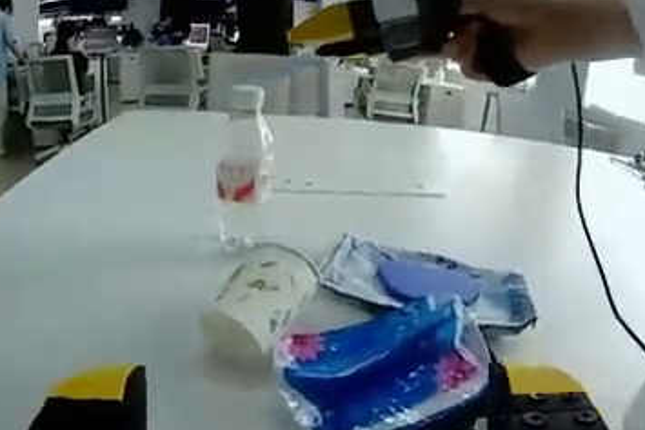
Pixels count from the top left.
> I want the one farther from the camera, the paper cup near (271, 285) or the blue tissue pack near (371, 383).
Farther: the paper cup
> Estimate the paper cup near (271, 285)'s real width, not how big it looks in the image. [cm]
Roughly 5 centimetres.
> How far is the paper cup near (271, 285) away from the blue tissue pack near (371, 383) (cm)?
That's roughly 10 centimetres.
